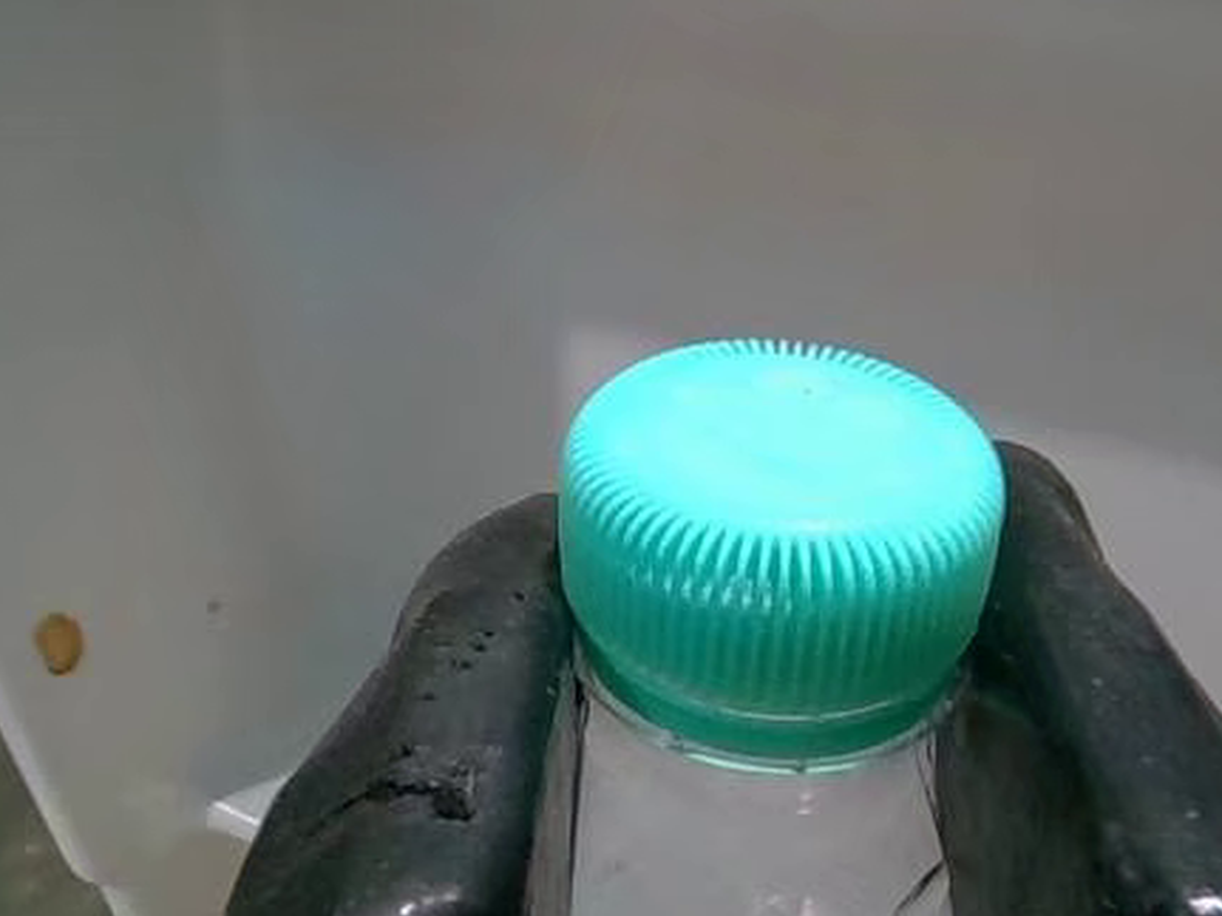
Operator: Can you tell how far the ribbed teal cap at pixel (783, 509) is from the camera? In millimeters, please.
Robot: Approximately 69 mm
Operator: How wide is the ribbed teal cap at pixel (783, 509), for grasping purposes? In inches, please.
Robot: Approximately 1.1 in
